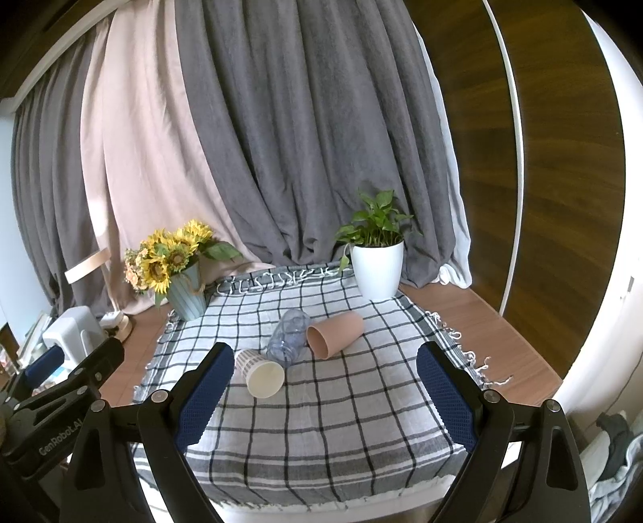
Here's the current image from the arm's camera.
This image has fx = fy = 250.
Prompt: Estimate the offset from the camera to the green plant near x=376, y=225 in cm, expressed along x forward, y left, z up.
Response: (59.7, -12.9, 12.6)

